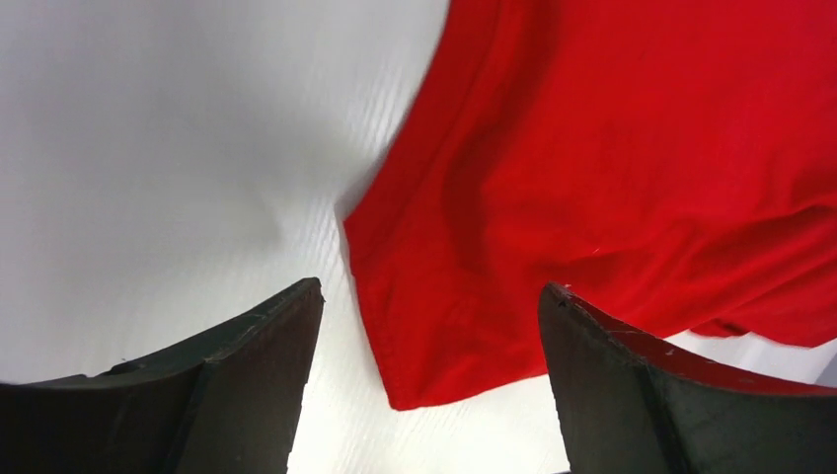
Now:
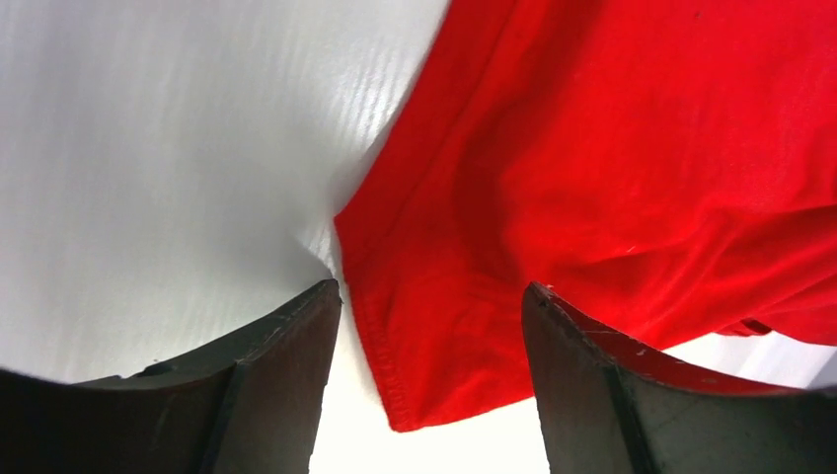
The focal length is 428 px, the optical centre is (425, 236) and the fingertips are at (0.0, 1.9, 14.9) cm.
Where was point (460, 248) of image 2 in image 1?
[449, 247]
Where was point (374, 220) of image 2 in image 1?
[374, 223]
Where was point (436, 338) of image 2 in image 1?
[427, 323]
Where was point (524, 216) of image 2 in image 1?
[502, 221]
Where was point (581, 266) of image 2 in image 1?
[555, 265]
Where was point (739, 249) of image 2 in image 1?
[706, 254]
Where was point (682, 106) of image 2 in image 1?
[635, 130]
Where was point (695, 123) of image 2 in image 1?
[648, 145]
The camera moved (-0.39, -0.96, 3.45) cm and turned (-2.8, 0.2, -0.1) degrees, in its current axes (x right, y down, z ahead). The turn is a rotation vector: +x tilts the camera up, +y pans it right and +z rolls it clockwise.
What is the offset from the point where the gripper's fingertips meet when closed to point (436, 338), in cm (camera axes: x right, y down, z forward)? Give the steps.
In image 1: (427, 323)
Lens distortion: small
Corrected for the turn = (427, 323) rotated by (2.8, -0.2, 0.1) degrees = (425, 301)
Parallax in y = 301 - 338 = -37 px
Pixels from centre = 301 - 236 = 65 px
Depth = (focal length × move down - pixels from centre × move ahead) / parallax = (428 × (-0.96) - 65 × 3.45) / (-37) = (-410.88 - 224.25) / (-37) = -635.13 / (-37) = 17.2 cm
Right of the camera = (x - centre x) × depth / focal length = (436 - 425) × 17.2 / 428 = 0.4 cm
Down from the camera = (y - centre y) × depth / focal length = (338 - 236) × 17.2 / 428 = 4.1 cm
Offset = (right, down, depth) - fingertips = (0.4, 4.1, 17.2) - (0.0, 1.9, 14.9) = (0.4, 2.2, 2.3) cm
If I closed now, would that point be between the fingertips? no
